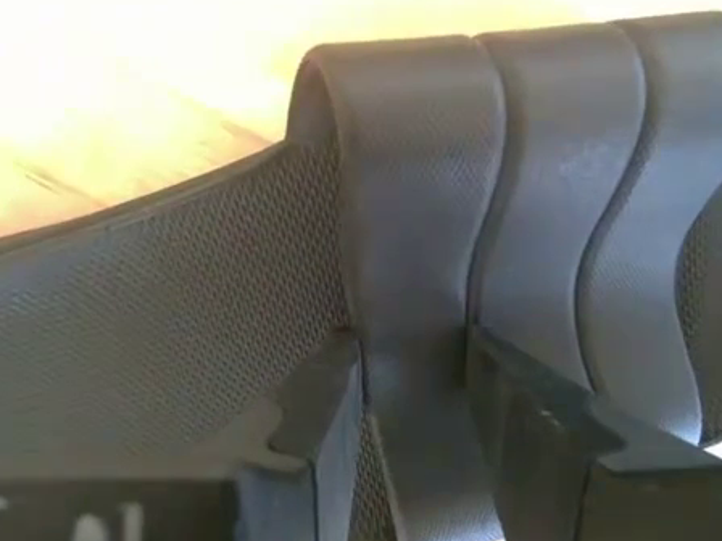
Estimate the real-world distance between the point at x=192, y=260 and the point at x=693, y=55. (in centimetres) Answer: 10.7 centimetres
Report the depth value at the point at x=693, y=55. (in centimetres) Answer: 9.8 centimetres
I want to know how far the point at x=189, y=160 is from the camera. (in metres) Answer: 0.126 metres
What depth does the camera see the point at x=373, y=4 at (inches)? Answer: 4.7 inches
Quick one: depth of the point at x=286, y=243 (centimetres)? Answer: 11.1 centimetres
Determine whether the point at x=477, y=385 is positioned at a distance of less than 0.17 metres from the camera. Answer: yes
